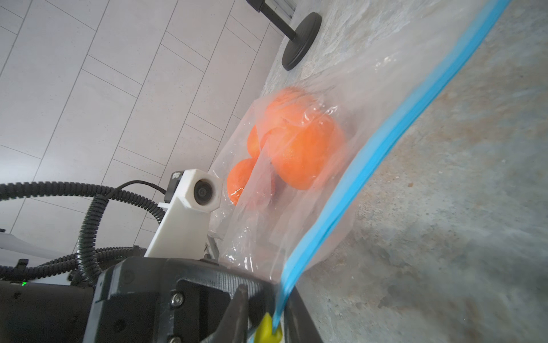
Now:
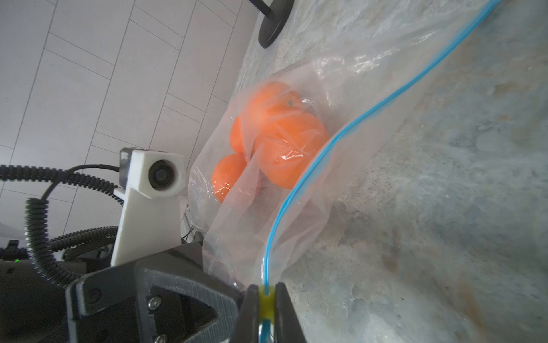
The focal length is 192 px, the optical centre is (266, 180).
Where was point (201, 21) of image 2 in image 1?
[227, 46]
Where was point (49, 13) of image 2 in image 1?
[90, 38]
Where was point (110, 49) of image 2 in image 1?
[140, 70]
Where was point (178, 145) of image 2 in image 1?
[195, 163]
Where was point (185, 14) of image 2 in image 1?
[212, 39]
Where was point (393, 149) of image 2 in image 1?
[458, 189]
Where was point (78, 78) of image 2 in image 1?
[108, 96]
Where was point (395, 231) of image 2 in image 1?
[471, 307]
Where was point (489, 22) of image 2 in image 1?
out of view
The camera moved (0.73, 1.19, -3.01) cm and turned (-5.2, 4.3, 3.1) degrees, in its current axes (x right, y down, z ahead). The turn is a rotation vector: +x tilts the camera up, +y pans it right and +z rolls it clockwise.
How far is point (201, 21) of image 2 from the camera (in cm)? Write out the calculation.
In image 1: (227, 46)
Lens distortion: small, but non-square pixels can throw off triangulation
Estimated depth ~ 60.3 cm
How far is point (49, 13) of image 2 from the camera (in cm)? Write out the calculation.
In image 1: (90, 38)
Lens distortion: small, but non-square pixels can throw off triangulation
Estimated depth ~ 45.7 cm
